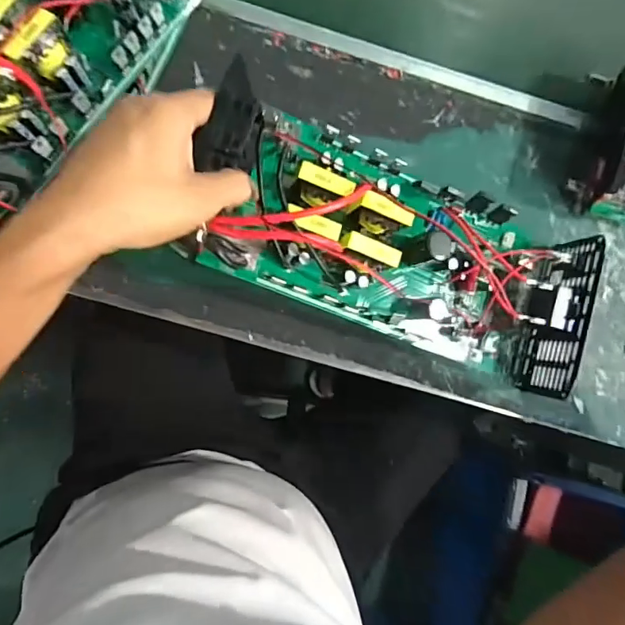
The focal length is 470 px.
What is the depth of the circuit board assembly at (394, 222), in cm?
35.7
